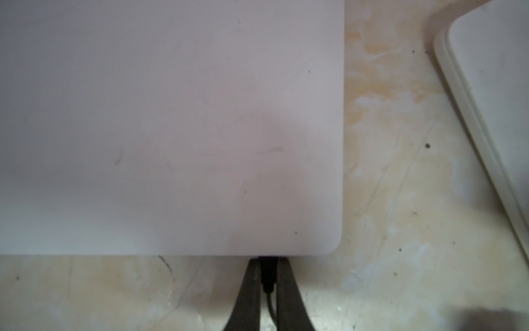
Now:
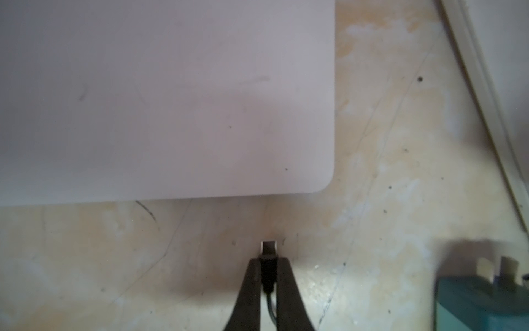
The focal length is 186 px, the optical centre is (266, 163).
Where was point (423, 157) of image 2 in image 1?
[433, 220]
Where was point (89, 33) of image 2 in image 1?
[130, 111]
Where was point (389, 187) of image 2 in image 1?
[399, 249]
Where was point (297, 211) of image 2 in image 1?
[306, 269]
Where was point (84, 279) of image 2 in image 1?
[100, 326]
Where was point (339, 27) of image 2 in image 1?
[349, 98]
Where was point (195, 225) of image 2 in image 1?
[207, 278]
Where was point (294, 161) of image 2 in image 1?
[305, 226]
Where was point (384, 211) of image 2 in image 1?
[395, 273]
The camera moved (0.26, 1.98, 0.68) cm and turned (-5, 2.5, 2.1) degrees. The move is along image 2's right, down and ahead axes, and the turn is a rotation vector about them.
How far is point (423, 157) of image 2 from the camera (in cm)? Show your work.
In image 1: (433, 220)
Lens distortion: small
Corrected for the turn = (433, 220) rotated by (5, -2.5, -2.1) degrees = (417, 195)
Shift in y = 195 - 157 = 38 px
Pixels from centre = 195 - 163 = 32 px
Depth = (focal length * move down - pixels from centre * move ahead) / shift = (186 * 1.98 - 32 * 0.68) / 38 = (368.28 - 21.76) / 38 = 346.52 / 38 = 9.1 cm
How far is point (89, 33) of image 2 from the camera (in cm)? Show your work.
In image 1: (130, 111)
Lens distortion: small, but non-square pixels can throw off triangulation
Depth by eye ~ 7.0 cm
